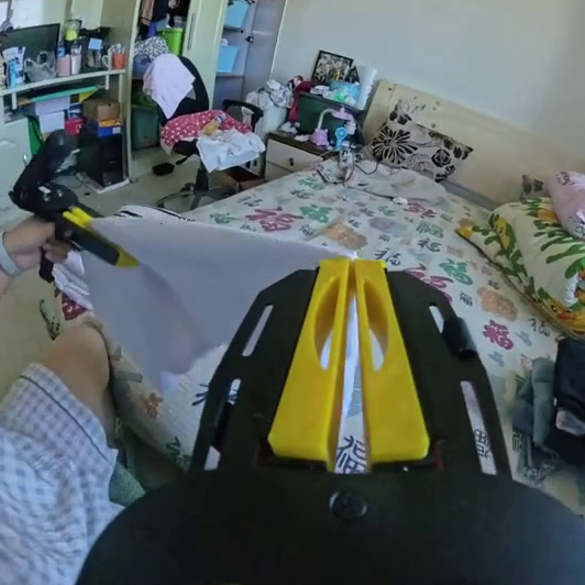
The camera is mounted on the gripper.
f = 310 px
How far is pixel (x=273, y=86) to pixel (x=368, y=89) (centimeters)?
They're about 78.6 centimeters apart.

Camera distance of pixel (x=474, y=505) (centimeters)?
Depth: 4.1 centimeters.

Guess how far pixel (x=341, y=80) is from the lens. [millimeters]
Approximately 2095 millimeters.

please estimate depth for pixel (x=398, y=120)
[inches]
Estimated at 77.2 inches.

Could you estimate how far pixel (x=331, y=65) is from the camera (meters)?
Pixel (x=331, y=65) sits about 2.222 meters away.

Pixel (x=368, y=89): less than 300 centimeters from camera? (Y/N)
Y

